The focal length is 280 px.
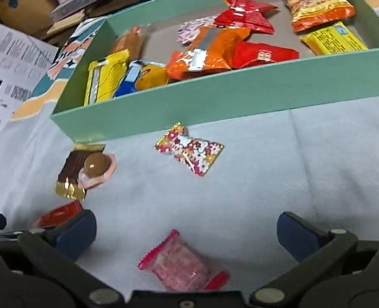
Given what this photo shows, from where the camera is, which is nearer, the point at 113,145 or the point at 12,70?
the point at 113,145

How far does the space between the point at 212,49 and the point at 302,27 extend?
0.401 ft

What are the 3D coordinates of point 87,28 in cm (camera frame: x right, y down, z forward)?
(-24.9, -30.7, 61.2)

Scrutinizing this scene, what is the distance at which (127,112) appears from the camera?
11.24 inches

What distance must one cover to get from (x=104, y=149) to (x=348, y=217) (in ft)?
0.866

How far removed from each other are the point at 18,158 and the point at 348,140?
0.435m

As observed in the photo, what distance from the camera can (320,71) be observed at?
21.9cm

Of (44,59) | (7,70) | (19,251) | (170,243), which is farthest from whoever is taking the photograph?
(44,59)

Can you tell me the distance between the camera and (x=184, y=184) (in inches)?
10.08

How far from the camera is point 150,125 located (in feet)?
0.982

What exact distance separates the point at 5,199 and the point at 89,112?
7.56 inches

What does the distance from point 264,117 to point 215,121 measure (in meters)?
0.050

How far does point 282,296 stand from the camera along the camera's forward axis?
56 millimetres

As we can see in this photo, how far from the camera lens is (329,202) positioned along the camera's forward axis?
0.197 metres

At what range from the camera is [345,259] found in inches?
2.84

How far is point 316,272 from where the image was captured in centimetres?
6.3

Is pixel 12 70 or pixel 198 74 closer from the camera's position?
pixel 198 74

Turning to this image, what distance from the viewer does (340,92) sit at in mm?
234

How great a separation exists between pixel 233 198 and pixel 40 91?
464 mm

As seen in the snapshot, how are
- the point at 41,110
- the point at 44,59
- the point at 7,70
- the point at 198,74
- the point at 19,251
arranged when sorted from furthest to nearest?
the point at 44,59
the point at 7,70
the point at 41,110
the point at 198,74
the point at 19,251

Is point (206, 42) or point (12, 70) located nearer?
point (206, 42)

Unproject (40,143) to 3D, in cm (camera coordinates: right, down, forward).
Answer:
(-21.8, -1.5, 37.3)

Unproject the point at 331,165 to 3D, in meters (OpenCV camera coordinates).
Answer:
(0.118, 0.010, 0.213)
